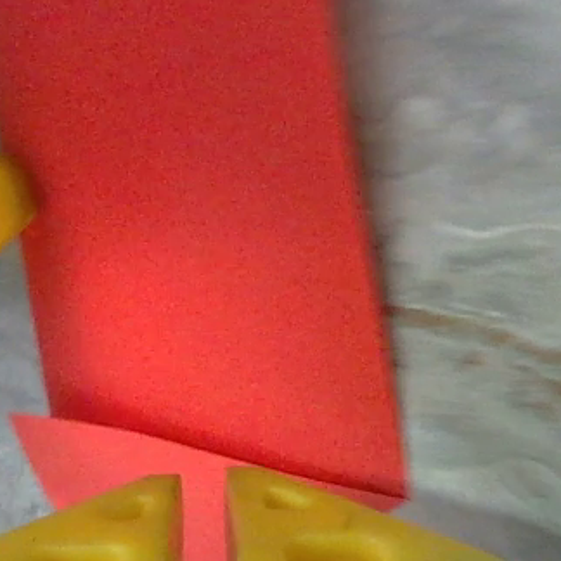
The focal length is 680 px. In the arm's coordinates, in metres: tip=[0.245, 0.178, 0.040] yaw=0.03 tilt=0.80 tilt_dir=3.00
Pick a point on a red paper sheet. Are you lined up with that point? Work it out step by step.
Red paper sheet: at (154, 25)
Spot straight below the gripper: (315, 427)
Gap right in the picture ≈ -0.034 m
Gap up in the picture ≈ 0.063 m
Picture right, in the arm's axes = (cos(yaw), sin(yaw)) = (cos(0.03), sin(0.03)) = (1.000, 0.030)
Picture up, in the arm's axes = (-sin(yaw), cos(yaw)) = (-0.030, 1.000)
Move = gap right * picture right + gap up * picture up = -0.034 * (1.000, 0.030) + 0.063 * (-0.030, 1.000) = (-0.036, 0.062) m
Goal = tip + move = (0.245, 0.178) + (-0.036, 0.062) = (0.209, 0.240) m
Length of the move = sqrt((-0.036)^2 + 0.062^2) = 0.072 m
Lined up (within 0.02 m)? 0.072 >= 0.02, so no
